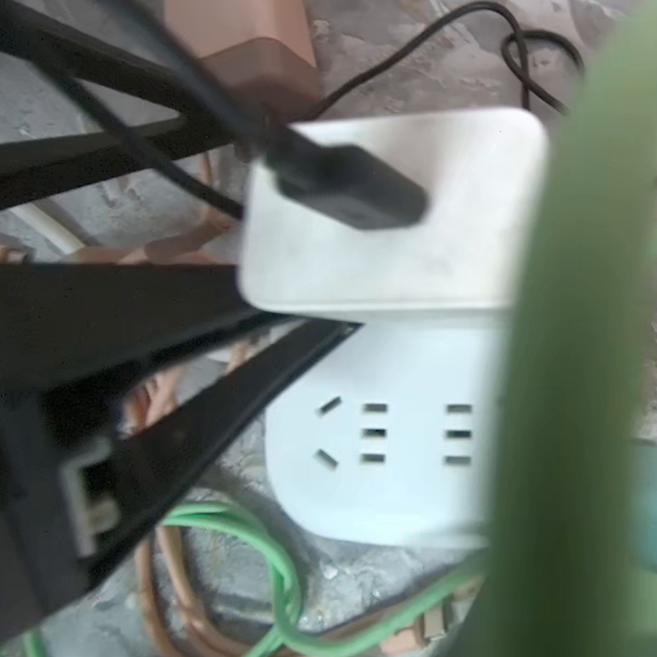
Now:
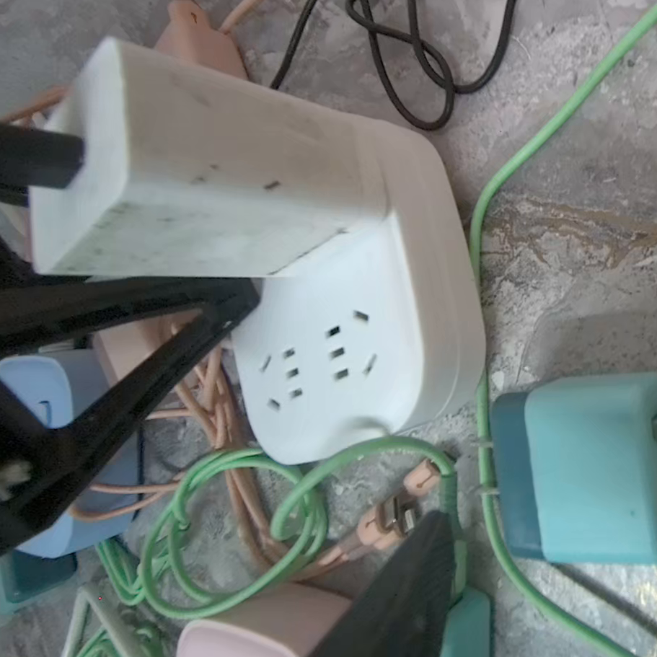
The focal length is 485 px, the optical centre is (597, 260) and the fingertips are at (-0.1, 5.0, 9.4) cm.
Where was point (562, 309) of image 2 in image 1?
out of view
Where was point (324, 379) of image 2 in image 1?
[427, 457]
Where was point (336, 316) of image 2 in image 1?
[471, 394]
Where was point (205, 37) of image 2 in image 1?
out of view
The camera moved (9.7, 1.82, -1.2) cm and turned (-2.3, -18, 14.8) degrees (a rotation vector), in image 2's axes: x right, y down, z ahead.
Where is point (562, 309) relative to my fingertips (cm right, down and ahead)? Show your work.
In image 1: out of view, so can't triangulate
Estimated depth ≈ 15.2 cm
Right of the camera = (x - centre x) × depth / focal length = (562 - 597) × 15.2 / 485 = -1.1 cm
Down from the camera = (y - centre y) × depth / focal length = (309 - 260) × 15.2 / 485 = 1.5 cm
Offset = (right, down, depth) - fingertips = (-1.1, 1.5, 15.2) - (-0.1, 5.0, 9.4) = (-1.0, -3.5, 5.8) cm
Between the fingers? no
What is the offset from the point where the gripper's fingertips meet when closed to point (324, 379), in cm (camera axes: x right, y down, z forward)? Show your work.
In image 1: (427, 457)
Lens distortion: small
With the camera's turn undone = (427, 457) rotated by (2.3, 18, -14.8) degrees = (635, 443)
Parallax in x = 635 - 324 = 311 px
Pixels from centre = 635 - 597 = 38 px
Depth = (focal length × move right - pixels from centre × move ahead) / parallax = (485 × 9.7 - 38 × (-1.2)) / 311 = (4704.5 - (-45.6)) / 311 = 4750.1 / 311 = 15.3 cm
Right of the camera ≈ -8.6 cm
Down from the camera ≈ 3.5 cm
Offset = (right, down, depth) - fingertips = (-8.6, 3.5, 15.3) - (-0.1, 5.0, 9.4) = (-8.5, -1.5, 5.9) cm
Between the fingers? no
